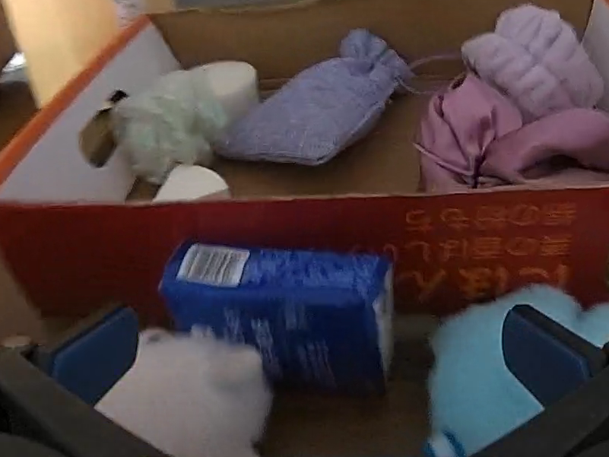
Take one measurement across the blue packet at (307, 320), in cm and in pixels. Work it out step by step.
Real span ≈ 7.5 cm
Edges: (169, 310), (390, 326)
Apparent span = √((390 - 169)² + (326 - 310)²) = 222 px
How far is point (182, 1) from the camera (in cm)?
344.1
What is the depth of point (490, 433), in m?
0.15
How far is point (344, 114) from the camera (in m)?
0.30
